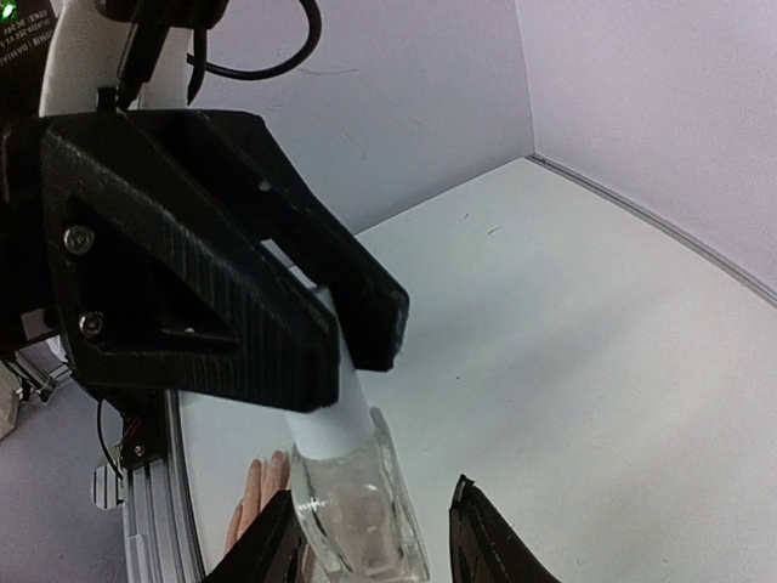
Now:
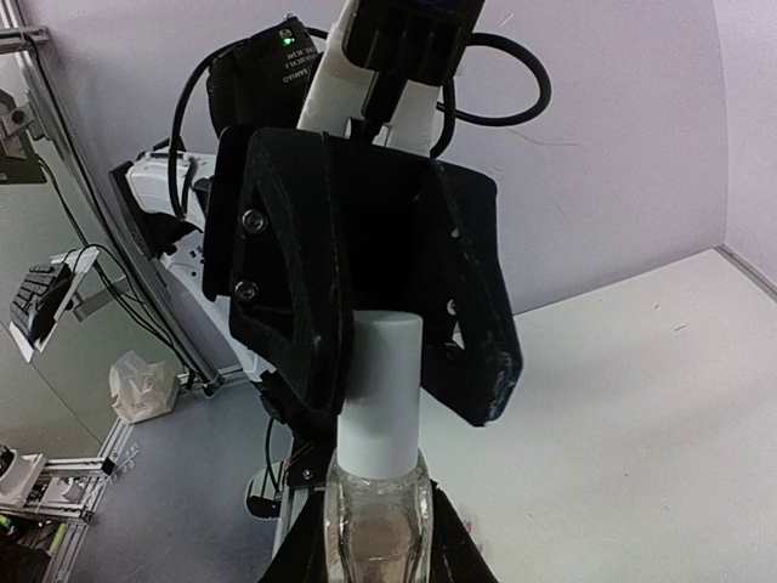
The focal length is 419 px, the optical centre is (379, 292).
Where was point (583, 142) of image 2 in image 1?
[366, 68]
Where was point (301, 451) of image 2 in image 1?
[130, 429]
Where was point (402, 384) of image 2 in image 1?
moved
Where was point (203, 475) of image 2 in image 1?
[52, 482]
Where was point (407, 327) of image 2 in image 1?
moved
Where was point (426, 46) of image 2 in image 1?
moved
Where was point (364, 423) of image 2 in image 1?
moved
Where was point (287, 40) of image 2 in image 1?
moved
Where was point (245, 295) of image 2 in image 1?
moved
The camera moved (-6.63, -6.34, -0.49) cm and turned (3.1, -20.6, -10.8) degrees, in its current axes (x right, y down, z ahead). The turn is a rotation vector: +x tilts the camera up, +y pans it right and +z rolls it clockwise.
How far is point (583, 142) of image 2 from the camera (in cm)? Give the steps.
Same point in image 1: (366, 68)
Lens distortion: too large to triangulate
Depth by eye ≈ 57.3 cm
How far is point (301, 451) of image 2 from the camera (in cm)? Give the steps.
Same point in image 1: (130, 429)
Lens distortion: too large to triangulate
Depth by eye ≈ 56.1 cm
